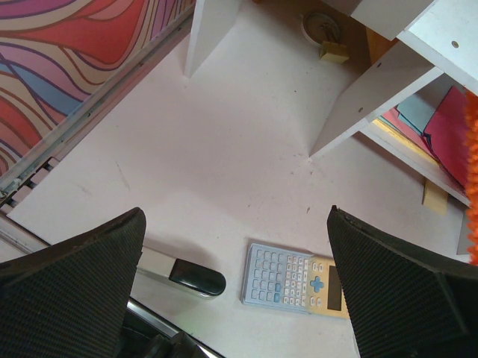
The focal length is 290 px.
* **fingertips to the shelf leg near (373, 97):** 12 in
